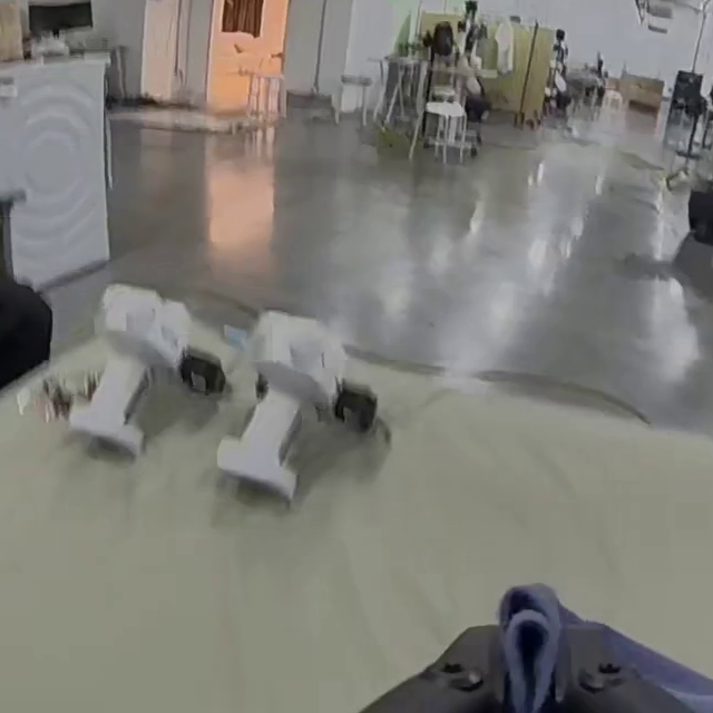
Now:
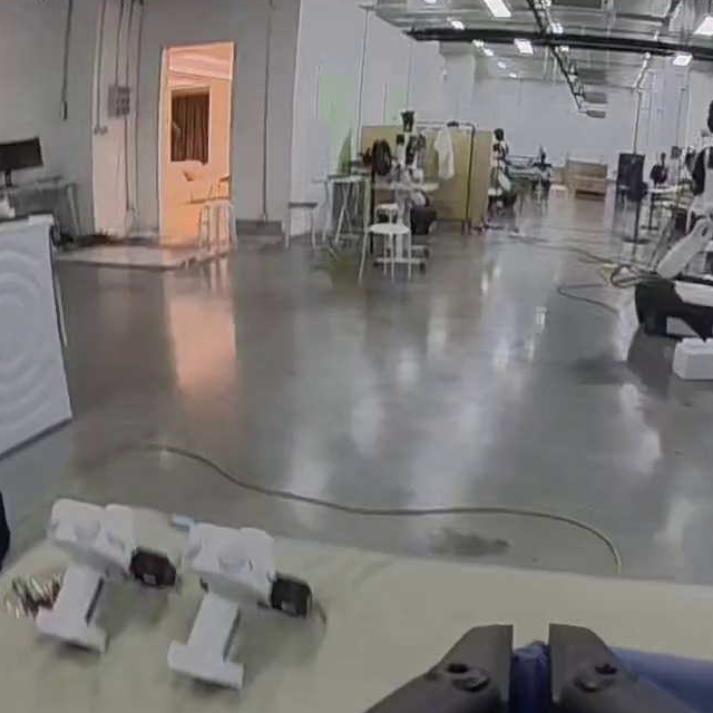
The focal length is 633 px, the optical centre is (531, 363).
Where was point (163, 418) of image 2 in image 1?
[199, 267]
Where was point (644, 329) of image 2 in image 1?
[694, 234]
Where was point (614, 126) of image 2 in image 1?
[675, 43]
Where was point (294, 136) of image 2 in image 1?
[354, 13]
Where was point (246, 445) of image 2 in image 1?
[282, 295]
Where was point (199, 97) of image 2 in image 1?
out of view
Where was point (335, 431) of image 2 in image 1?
[373, 292]
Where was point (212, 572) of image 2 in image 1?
[279, 363]
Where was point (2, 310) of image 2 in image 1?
[49, 145]
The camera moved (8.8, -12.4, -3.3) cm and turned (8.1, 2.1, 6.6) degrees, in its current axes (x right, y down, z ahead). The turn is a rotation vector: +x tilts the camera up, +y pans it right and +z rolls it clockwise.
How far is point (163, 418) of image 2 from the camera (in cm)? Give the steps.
In image 1: (199, 267)
Lens distortion: too large to triangulate
Depth ≈ 236.5 cm
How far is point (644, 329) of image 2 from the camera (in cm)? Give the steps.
In image 1: (694, 234)
Lens distortion: small
With the camera's turn undone = (694, 234) rotated by (-8.1, -2.1, -6.6) degrees = (656, 310)
Shift in y = 310 - 329 = -19 px
Pixels from centre = 310 - 363 = -53 px
Depth = (focal length · move down - pixels from centre · move ahead) / shift = (633 · (-12.4) - (-53) · (-3.3)) / (-19) = (-7849.2 - 174.9) / (-19) = -8024.1 / (-19) = 422.3 cm
